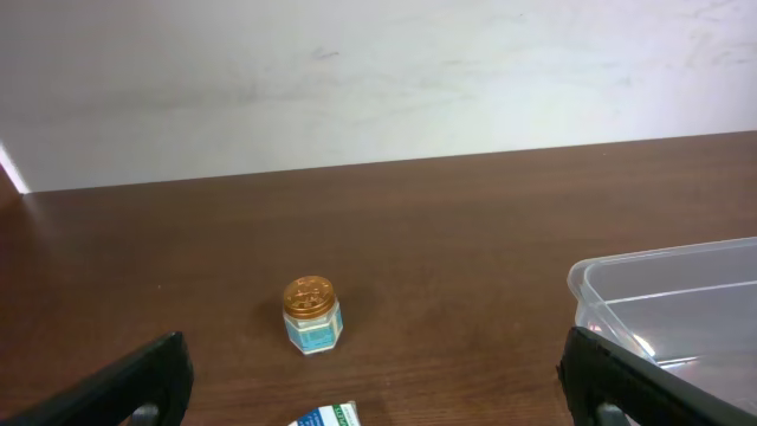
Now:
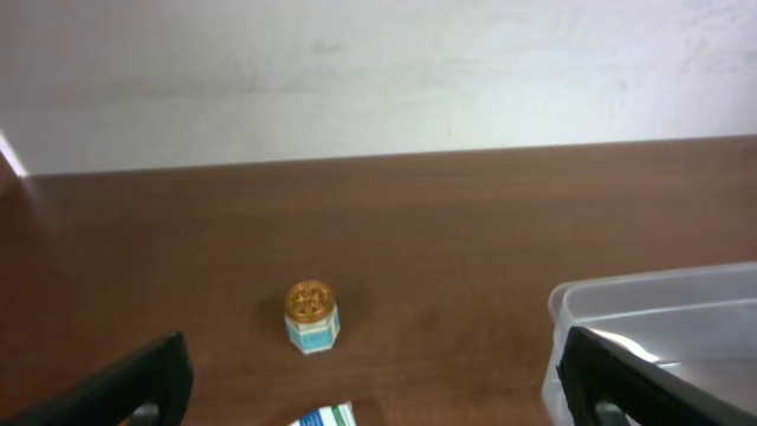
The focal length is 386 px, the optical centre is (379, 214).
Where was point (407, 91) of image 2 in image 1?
[408, 96]
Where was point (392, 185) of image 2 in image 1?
[395, 189]
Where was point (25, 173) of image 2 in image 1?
[27, 190]
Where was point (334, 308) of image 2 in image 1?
[335, 304]
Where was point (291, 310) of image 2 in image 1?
[289, 305]
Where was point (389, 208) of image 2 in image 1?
[393, 211]
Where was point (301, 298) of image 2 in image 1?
[300, 293]
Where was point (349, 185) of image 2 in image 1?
[351, 190]
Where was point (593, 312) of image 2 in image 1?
[616, 290]
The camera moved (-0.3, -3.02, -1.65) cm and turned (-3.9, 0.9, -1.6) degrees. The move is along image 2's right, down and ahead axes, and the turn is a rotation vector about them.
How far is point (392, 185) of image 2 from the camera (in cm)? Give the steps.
Same point in image 1: (395, 189)
Lens distortion: small
Without the rotation = (395, 189) rotated by (3.9, -0.9, 1.6) degrees = (390, 163)
Disparity in y = 163 - 185 = -22 px
Pixels from centre = 163 - 214 = -51 px
Depth = (focal length * move down - pixels from centre * move ahead) / disparity = (386 * (-3.02) - (-51) * (-1.65)) / (-22) = (-1165.72 - 84.15) / (-22) = -1249.87 / (-22) = 56.8 cm
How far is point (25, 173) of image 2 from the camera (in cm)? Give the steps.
Same point in image 1: (27, 190)
Lens distortion: small
Without the rotation = (27, 190) rotated by (3.9, -0.9, 1.6) degrees = (14, 153)
Disparity in y = 153 - 173 = -20 px
Pixels from centre = 153 - 214 = -61 px
Depth = (focal length * move down - pixels from centre * move ahead) / disparity = (386 * (-3.02) - (-61) * (-1.65)) / (-20) = (-1165.72 - 100.65) / (-20) = -1266.37 / (-20) = 63.3 cm
